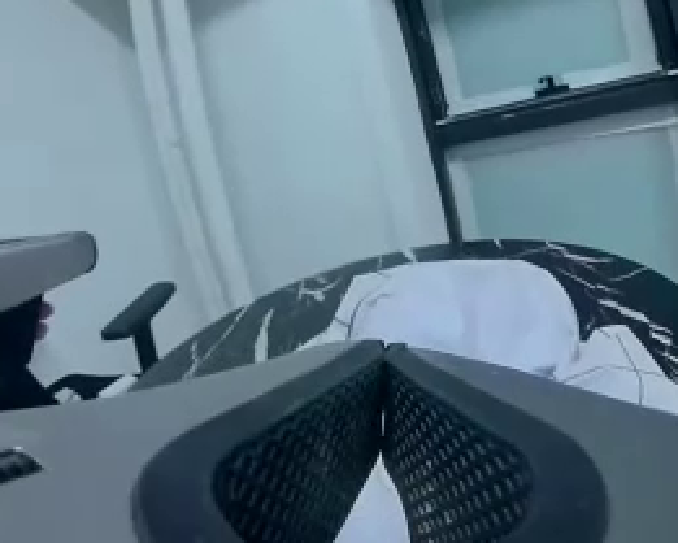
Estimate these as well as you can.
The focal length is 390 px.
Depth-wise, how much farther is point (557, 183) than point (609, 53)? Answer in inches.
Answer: 10.7 inches.
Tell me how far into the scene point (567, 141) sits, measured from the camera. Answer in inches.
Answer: It's 44.3 inches away.
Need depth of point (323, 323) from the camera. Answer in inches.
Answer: The camera is 26.2 inches from point (323, 323).
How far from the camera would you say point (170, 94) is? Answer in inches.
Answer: It's 47.2 inches away.
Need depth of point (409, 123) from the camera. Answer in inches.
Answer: The depth is 45.2 inches.
